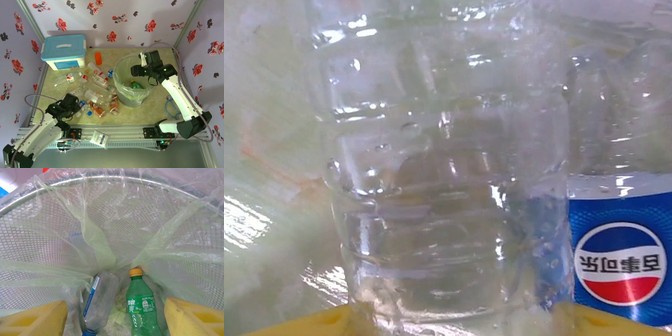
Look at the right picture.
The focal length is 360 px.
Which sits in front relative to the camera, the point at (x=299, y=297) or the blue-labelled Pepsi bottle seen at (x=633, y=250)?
the blue-labelled Pepsi bottle seen at (x=633, y=250)
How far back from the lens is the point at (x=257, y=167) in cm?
approximately 13.1cm
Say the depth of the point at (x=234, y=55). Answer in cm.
approximately 12.6cm
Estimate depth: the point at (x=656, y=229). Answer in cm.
approximately 10.5cm
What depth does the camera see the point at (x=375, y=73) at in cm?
approximately 13.3cm
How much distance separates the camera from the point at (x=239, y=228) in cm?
approximately 13.2cm
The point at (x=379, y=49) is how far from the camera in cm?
approximately 13.3cm
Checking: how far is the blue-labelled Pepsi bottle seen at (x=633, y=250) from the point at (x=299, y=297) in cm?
approximately 12.1cm
